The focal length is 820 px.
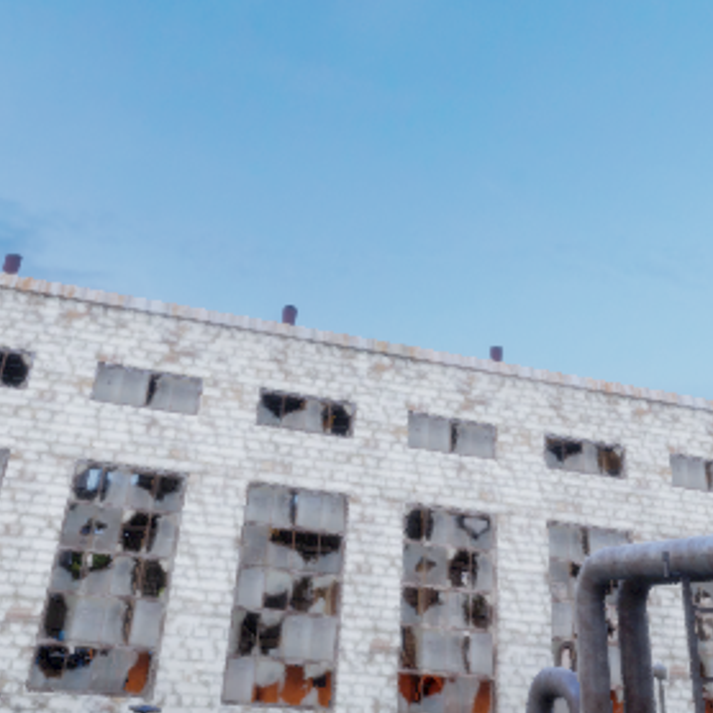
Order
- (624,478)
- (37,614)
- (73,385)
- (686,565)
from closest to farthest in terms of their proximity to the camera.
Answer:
1. (686,565)
2. (37,614)
3. (73,385)
4. (624,478)

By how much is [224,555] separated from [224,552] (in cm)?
6

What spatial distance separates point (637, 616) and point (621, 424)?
10.6 meters

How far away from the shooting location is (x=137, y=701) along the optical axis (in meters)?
21.0

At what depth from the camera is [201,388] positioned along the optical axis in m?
23.4

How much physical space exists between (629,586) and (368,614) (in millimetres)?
7890

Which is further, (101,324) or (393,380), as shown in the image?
(393,380)

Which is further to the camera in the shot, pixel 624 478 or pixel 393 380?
pixel 624 478

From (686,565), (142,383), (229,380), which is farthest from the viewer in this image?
(142,383)

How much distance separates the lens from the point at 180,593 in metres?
21.9

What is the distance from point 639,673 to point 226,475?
10873mm

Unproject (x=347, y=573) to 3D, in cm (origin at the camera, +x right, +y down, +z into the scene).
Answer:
(-28, 549, 2336)

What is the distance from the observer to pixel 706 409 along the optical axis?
28311mm

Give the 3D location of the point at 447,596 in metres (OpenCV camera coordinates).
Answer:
(6.45, 16.55, 64.04)

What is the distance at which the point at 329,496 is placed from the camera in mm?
23948

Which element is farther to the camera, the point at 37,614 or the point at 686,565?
the point at 37,614

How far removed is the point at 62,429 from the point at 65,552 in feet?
63.6

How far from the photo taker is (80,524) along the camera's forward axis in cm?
3816

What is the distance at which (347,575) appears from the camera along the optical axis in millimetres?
23344

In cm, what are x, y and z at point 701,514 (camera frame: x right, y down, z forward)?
(1077, 465, 2749)

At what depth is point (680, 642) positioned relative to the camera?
26.1 meters

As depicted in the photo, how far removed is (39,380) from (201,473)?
4900 mm

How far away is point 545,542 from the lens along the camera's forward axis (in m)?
25.5
